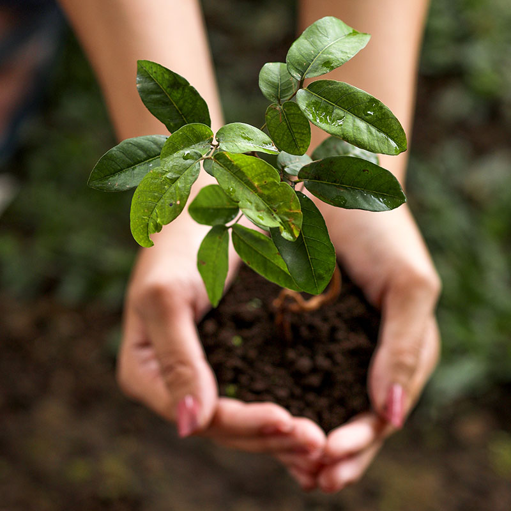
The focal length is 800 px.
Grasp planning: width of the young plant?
~4.1 inches.

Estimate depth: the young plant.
~10.0 inches.

